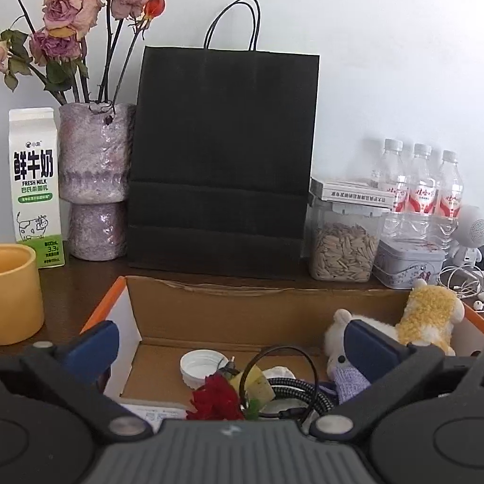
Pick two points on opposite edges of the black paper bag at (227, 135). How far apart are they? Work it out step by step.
True size ≈ 24.6 cm
Edges: (135, 127), (312, 143)
Apparent size = √((312 − 135)² + (143 − 127)²) = 178 px
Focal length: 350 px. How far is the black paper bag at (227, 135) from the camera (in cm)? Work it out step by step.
Depth = focal length × true size ÷ apparent size = 350 × 24.6 ÷ 178 = 48.4 cm
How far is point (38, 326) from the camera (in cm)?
31.9
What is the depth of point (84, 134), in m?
0.452
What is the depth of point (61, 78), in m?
0.436
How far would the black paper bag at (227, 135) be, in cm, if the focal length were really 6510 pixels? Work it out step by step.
Depth = focal length × true size ÷ apparent size = 6510 × 24.6 ÷ 178 = 899.7 cm
